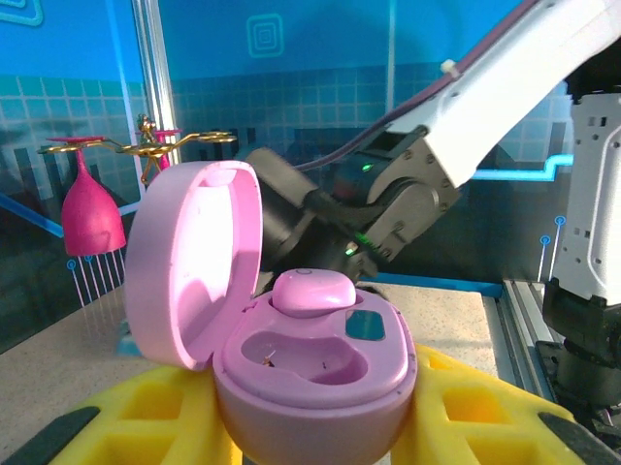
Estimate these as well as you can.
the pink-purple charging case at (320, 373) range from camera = 7.4 cm.
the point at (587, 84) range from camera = 32.9 cm.
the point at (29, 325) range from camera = 60.9 cm.
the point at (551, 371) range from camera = 47.0 cm.
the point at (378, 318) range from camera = 9.0 cm.
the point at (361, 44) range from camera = 68.6 cm.
